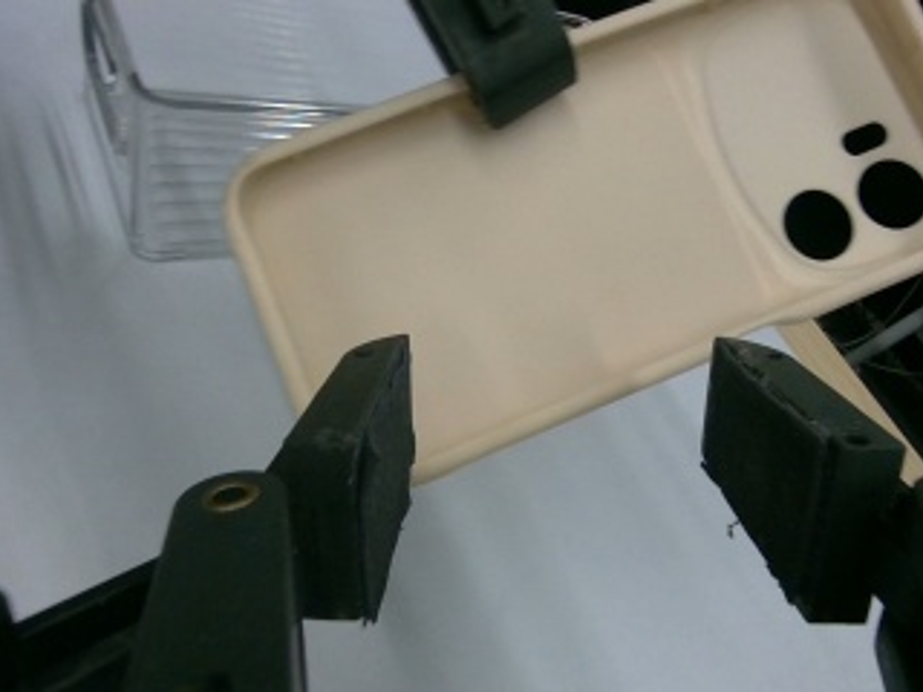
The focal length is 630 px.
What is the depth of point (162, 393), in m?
0.21
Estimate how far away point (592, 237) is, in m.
0.14
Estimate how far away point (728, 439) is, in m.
0.09
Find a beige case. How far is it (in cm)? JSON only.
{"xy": [572, 240], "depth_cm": 14.3}
